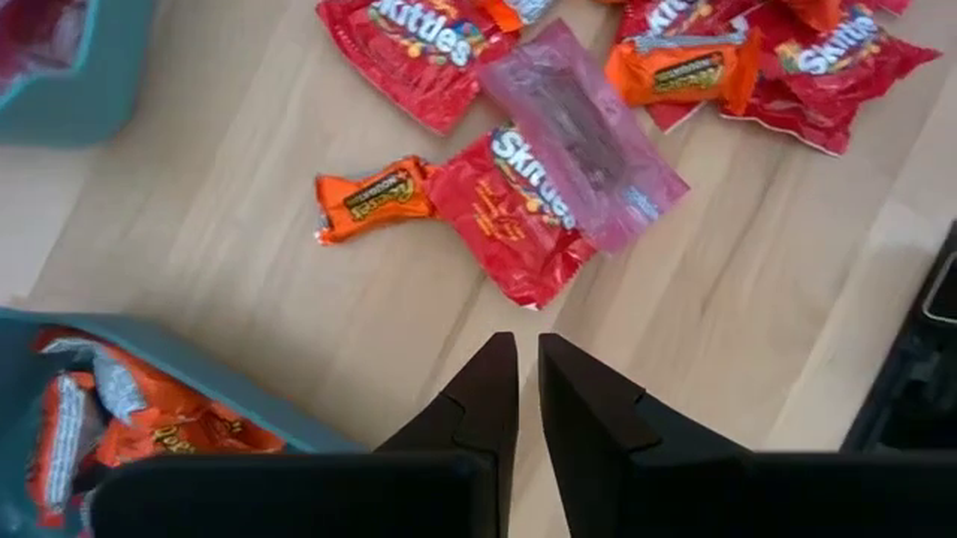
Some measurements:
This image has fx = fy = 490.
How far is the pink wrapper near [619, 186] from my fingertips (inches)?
about 6.3 in
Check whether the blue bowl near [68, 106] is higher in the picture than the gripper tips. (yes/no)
yes
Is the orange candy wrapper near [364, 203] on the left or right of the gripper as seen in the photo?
left
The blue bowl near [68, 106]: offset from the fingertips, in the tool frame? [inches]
left: 6.5 in; up: 2.1 in; forward: 3.6 in
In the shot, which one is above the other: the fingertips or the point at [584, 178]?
the point at [584, 178]
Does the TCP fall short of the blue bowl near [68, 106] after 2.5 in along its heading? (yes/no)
yes
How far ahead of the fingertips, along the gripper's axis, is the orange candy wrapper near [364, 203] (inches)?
about 4.8 in
